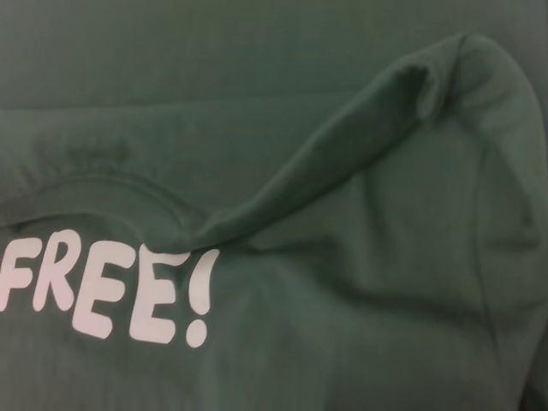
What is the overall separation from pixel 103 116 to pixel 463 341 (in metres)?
0.260

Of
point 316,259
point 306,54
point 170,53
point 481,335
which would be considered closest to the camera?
point 481,335

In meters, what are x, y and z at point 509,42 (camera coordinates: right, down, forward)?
(0.102, -0.073, 0.232)

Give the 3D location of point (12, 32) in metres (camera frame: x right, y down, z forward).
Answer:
(-0.219, -0.144, 0.431)

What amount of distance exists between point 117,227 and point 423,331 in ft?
0.611

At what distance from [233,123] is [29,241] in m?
0.162

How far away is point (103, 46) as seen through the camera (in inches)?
14.46

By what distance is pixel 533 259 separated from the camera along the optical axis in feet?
0.652

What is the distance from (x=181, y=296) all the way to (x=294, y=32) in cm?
15.7

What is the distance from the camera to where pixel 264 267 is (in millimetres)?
251

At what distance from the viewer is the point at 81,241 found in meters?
0.318

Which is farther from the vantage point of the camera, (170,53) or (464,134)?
(170,53)

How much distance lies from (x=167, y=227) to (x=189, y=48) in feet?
0.384

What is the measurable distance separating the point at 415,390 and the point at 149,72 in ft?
0.816

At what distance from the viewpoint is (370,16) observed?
271mm

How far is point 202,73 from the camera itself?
31.4 cm

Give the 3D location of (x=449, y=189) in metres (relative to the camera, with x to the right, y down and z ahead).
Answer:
(0.072, -0.007, 0.219)

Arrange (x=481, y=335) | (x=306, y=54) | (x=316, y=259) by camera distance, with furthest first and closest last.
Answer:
(x=306, y=54) > (x=316, y=259) > (x=481, y=335)

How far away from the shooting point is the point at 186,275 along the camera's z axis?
271 millimetres

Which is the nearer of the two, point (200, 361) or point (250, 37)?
point (200, 361)

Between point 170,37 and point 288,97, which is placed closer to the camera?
point 288,97

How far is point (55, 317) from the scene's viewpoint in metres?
0.307

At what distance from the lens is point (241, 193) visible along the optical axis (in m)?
0.271
